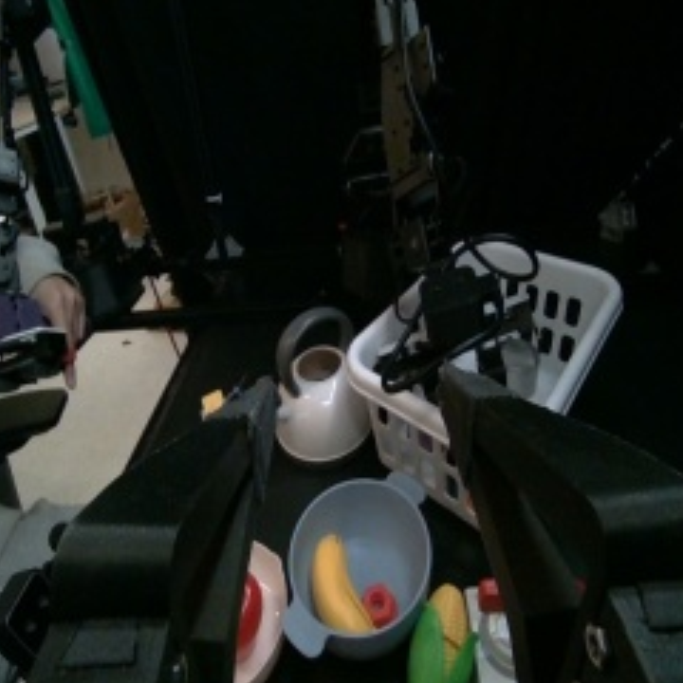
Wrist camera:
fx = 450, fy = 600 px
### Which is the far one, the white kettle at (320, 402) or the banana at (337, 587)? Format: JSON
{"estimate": "white kettle"}

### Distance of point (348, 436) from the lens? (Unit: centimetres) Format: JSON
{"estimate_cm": 51.3}

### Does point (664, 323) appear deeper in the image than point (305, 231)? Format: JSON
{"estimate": false}

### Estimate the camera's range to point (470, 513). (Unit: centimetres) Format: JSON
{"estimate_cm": 42.8}

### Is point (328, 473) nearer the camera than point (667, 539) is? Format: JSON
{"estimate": false}

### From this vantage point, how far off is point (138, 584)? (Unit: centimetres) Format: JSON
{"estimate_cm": 6.9}

